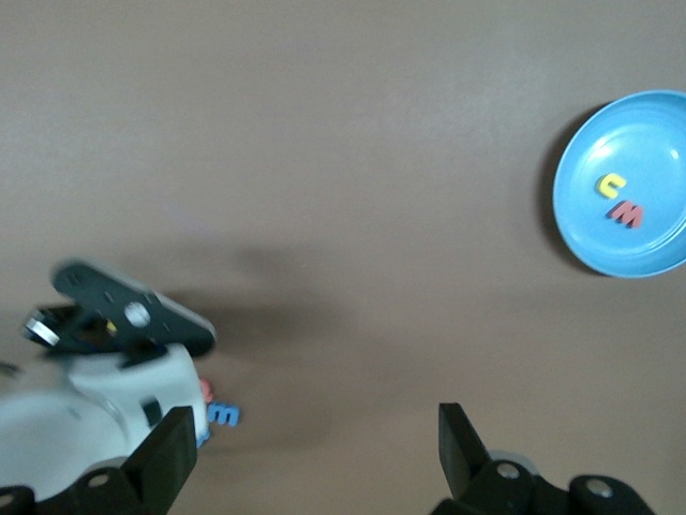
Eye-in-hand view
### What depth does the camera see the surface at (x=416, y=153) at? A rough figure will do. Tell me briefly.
I'd estimate 45 centimeters.

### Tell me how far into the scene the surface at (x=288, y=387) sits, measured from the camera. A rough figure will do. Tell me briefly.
It's roughly 50 centimeters from the lens.

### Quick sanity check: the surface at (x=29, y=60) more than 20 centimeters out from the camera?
Yes

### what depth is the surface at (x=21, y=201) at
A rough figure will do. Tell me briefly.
It's 46 centimeters away.

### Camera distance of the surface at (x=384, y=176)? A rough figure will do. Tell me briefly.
Looks like 46 centimeters.

